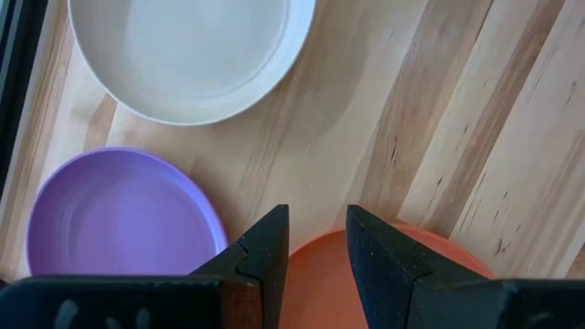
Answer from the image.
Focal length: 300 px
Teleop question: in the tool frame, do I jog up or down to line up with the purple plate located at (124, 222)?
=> down
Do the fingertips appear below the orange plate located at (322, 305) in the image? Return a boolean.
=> false
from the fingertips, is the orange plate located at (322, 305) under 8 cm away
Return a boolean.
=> false
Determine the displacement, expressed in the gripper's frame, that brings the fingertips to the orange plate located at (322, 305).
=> right by 1.3 cm, down by 14.3 cm and forward by 10.1 cm
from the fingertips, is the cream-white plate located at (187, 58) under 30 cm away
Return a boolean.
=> true
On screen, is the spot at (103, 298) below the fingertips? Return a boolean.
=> true
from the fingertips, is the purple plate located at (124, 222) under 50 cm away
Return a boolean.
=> true
